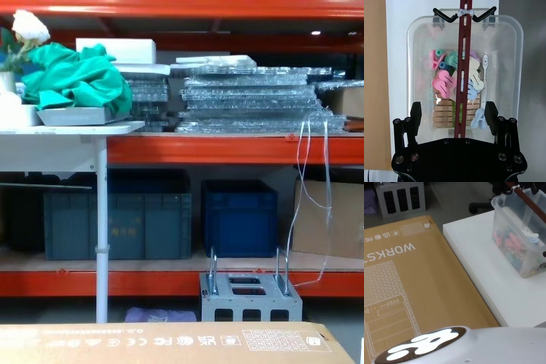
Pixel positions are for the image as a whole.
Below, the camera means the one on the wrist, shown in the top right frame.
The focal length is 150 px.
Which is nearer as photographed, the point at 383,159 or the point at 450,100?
the point at 450,100

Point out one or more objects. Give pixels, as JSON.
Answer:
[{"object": "basket", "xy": [515, 68]}]

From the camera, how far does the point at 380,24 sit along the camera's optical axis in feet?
1.399

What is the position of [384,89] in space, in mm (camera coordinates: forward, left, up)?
(448, 221, 4)

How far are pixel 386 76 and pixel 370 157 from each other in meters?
0.279

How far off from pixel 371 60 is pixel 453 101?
0.284 metres

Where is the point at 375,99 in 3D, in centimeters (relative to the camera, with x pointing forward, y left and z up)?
(45.2, 25.3, -2.8)

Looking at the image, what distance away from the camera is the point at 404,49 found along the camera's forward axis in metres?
0.407

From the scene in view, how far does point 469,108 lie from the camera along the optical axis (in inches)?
15.94

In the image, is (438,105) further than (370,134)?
No

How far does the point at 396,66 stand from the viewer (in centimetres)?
41.8

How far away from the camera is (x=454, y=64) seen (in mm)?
358

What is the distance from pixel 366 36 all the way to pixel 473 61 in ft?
1.098

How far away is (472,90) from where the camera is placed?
0.371 m

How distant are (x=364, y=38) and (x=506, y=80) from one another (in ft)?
1.399

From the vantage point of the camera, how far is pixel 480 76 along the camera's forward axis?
1.326ft

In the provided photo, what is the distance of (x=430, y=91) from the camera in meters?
0.383

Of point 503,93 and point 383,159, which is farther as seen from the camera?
point 383,159
